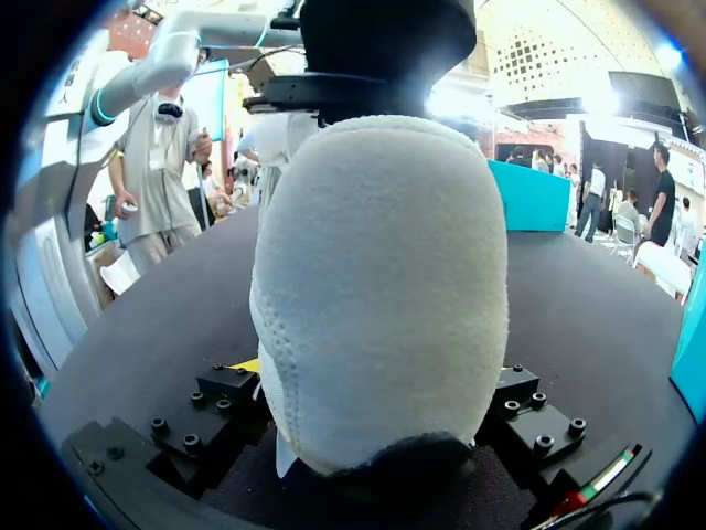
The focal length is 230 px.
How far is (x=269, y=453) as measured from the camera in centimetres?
8.1

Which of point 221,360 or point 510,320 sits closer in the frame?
point 221,360

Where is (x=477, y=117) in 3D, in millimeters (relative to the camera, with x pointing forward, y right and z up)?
(4389, 2692, 3828)

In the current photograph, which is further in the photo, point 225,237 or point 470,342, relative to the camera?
point 225,237

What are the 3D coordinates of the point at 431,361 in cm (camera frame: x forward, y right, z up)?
(4.4, 1.3, -1.9)

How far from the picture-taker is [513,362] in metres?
0.13

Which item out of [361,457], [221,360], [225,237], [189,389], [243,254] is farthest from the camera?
[225,237]

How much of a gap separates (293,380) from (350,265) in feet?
0.10

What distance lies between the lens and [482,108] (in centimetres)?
427.2

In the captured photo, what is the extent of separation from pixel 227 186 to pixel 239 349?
179.66 inches

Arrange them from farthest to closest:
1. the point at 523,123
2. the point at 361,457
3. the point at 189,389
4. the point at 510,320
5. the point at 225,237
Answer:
the point at 523,123, the point at 225,237, the point at 510,320, the point at 189,389, the point at 361,457

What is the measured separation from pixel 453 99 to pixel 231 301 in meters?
6.14

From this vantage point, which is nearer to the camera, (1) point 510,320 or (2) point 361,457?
(2) point 361,457

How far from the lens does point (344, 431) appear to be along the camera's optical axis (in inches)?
1.71

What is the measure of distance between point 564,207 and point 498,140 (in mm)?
5864

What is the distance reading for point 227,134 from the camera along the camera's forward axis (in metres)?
3.31

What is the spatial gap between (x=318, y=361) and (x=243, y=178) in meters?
4.38

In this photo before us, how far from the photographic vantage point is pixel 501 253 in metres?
0.05

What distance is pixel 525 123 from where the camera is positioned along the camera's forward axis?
4.08m

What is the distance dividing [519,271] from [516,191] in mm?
228

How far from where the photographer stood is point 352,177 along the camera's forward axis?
47 millimetres

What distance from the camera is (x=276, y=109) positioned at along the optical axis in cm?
9.4

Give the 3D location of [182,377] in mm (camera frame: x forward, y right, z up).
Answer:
(114, -134, -76)
